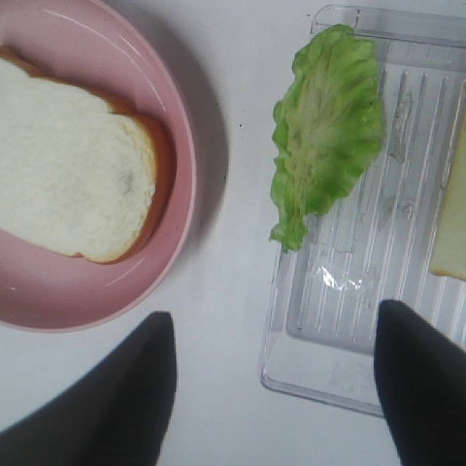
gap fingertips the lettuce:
6.6 inches.
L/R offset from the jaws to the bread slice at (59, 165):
Left 4.7 inches.
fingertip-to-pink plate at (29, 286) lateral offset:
Left 6.0 inches.
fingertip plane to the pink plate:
7.3 inches.
